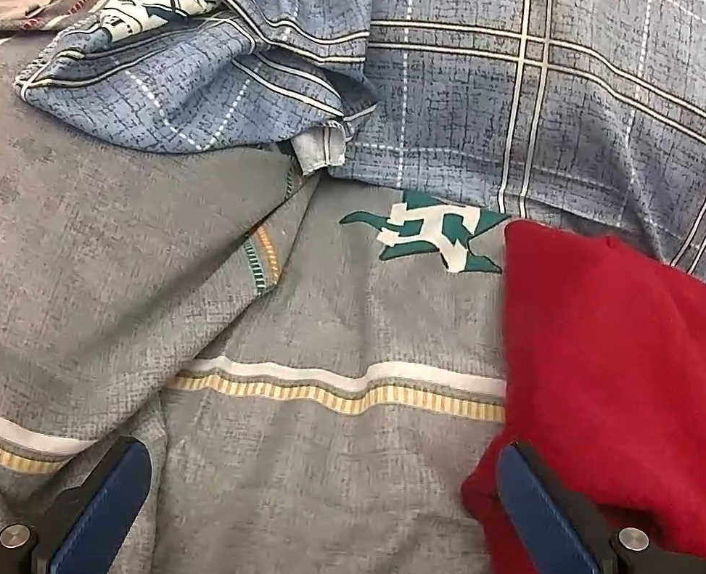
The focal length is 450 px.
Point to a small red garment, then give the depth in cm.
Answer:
(671, 403), 12.2 cm

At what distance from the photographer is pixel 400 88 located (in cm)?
27.6

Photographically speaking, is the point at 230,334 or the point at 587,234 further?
the point at 587,234

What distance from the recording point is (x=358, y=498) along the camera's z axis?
0.459 ft

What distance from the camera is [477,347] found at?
0.184m

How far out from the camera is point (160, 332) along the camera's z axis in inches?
6.82

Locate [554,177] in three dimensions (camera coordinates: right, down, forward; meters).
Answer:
(0.133, -0.074, 0.268)

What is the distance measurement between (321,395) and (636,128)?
9.56 inches

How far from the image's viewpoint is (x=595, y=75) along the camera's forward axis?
0.217 m

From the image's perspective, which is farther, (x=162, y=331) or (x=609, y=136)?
(x=609, y=136)

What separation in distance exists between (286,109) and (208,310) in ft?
0.462

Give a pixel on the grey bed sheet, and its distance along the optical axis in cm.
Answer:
[111, 287], 16.6 cm

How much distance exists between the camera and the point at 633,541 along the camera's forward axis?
0.063m

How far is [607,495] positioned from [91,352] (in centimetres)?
18.7

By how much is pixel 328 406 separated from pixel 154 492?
0.241 ft

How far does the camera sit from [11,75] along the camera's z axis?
15.6 centimetres

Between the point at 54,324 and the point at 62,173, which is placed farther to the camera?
the point at 62,173

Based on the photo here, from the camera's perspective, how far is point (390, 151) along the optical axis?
300 mm

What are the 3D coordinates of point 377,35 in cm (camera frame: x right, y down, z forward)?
(1.8, -16.3, 25.8)
